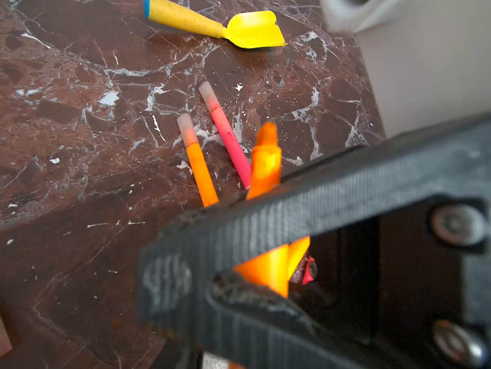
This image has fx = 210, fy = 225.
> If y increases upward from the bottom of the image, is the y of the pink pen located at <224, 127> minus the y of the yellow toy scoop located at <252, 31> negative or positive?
Negative
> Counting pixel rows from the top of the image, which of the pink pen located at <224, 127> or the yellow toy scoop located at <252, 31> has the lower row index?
The yellow toy scoop
